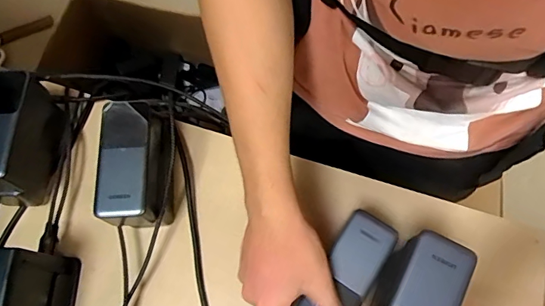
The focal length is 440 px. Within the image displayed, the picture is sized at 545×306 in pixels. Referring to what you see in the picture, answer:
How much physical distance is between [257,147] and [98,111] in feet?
1.075

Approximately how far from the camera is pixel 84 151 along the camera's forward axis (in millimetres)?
587

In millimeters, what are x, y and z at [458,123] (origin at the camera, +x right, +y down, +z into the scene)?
(184, -29, 434)

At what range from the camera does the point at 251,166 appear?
37.5 cm

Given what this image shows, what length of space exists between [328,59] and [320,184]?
0.600 ft

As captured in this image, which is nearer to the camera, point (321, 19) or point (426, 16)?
point (426, 16)

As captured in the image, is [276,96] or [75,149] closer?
[276,96]

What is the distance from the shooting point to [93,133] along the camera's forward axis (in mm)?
598

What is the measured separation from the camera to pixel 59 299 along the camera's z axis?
19.74 inches

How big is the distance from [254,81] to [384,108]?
0.472 feet

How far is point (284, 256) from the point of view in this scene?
0.382 m

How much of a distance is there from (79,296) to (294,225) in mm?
300

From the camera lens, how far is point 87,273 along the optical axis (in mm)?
533

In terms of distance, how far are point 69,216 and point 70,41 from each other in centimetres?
81.1

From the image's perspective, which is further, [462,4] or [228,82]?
[228,82]

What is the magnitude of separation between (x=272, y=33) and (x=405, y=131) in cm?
17.5

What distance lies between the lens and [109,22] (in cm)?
128.8

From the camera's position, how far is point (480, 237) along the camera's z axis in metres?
0.527

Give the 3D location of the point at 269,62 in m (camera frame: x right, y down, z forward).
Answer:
(-0.002, -0.073, 0.356)

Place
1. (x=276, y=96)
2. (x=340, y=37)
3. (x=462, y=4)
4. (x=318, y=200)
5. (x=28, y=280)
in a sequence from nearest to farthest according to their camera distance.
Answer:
(x=462, y=4)
(x=276, y=96)
(x=340, y=37)
(x=28, y=280)
(x=318, y=200)

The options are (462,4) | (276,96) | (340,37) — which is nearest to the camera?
(462,4)

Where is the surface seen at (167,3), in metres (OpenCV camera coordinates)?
(-0.449, -0.643, 1.922)

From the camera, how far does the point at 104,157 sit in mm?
473
